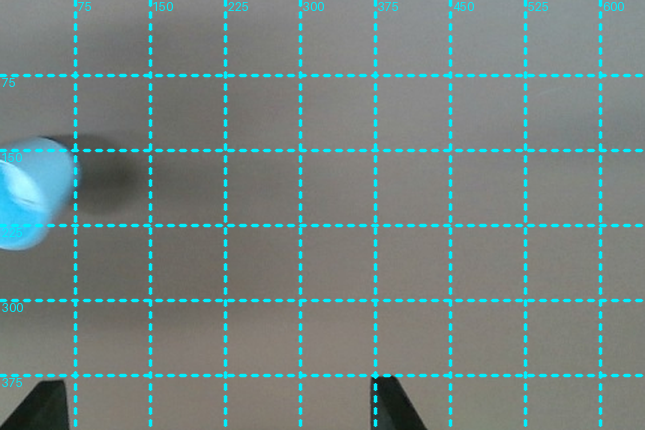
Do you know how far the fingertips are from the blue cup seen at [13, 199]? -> The blue cup seen at [13, 199] sits 338 millimeters from the gripper's fingertips.
